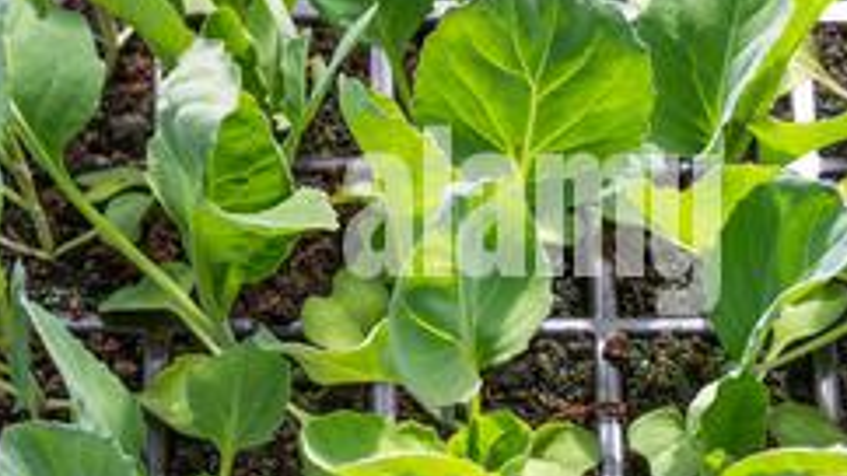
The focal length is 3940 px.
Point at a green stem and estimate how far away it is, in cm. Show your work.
Position in the image: (131, 250)
Endpoints: (15, 117), (222, 348)
Size in pixels = √((222 − 15)² + (348 − 117)²) = 310 px
Actual size ≈ 7.9 cm
Distance = focal length × actual size ÷ size in pixels = 3940 × 7.9 ÷ 310 = 100.4 cm
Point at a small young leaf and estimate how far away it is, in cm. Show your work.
Position in the image: (537, 71)
Endpoints: (418, 64), (649, 78)
Size in pixels = √((649 − 418)² + (78 − 64)²) = 231 px
Actual size ≈ 5.6 cm
Distance = focal length × actual size ÷ size in pixels = 3940 × 5.6 ÷ 231 = 95.5 cm
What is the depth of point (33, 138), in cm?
100.8
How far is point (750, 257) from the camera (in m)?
0.959
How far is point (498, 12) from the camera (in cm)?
94.8
